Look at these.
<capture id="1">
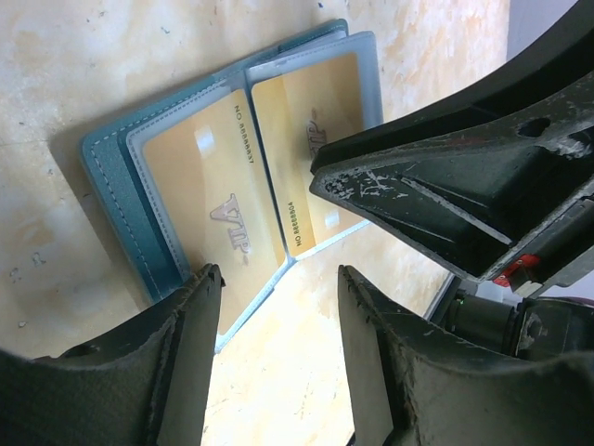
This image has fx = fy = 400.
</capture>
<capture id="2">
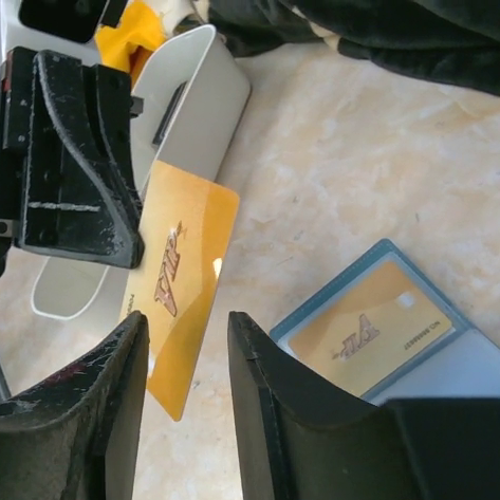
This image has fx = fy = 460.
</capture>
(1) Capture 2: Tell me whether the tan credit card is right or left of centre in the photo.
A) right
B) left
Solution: A
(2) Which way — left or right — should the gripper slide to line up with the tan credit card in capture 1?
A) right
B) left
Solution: B
